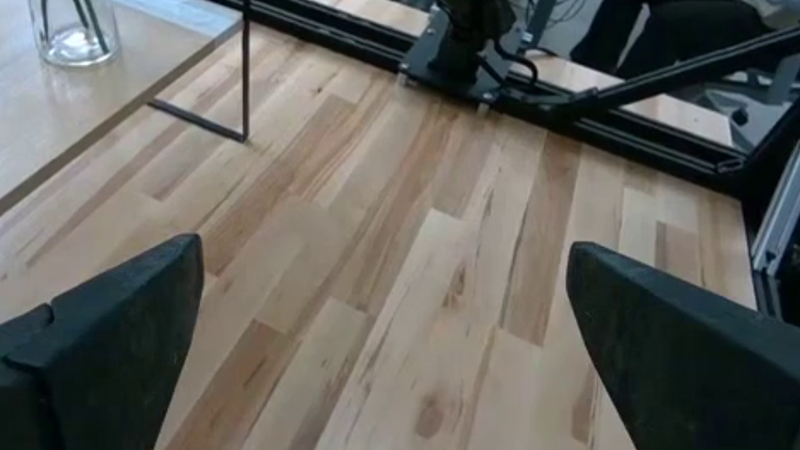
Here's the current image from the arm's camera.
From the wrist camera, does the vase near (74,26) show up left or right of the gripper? left
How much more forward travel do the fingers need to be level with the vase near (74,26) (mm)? 312 mm
